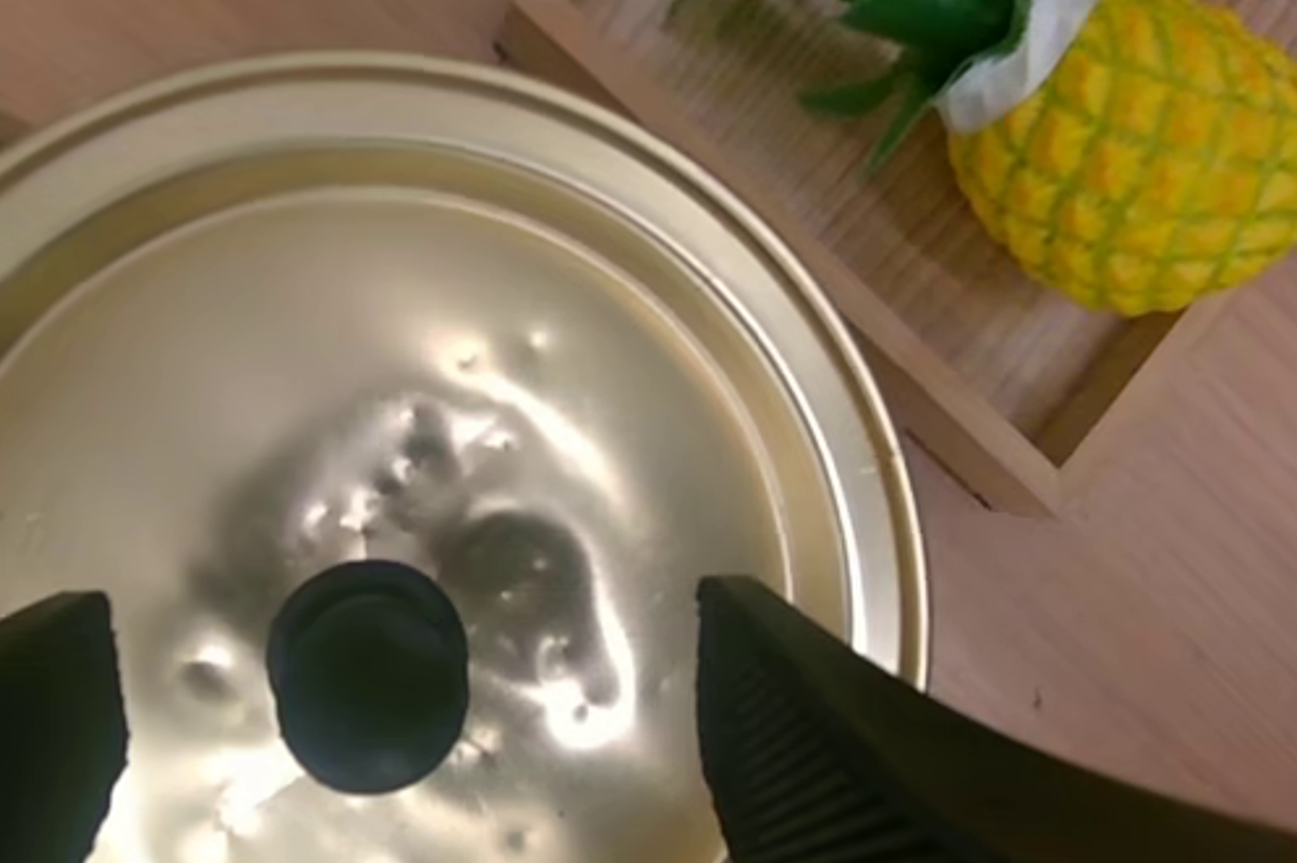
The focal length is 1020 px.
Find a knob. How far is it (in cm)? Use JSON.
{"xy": [367, 676], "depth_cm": 11.9}
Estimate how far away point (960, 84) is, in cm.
19.2
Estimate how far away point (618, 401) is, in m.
0.154
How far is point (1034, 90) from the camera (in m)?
0.186
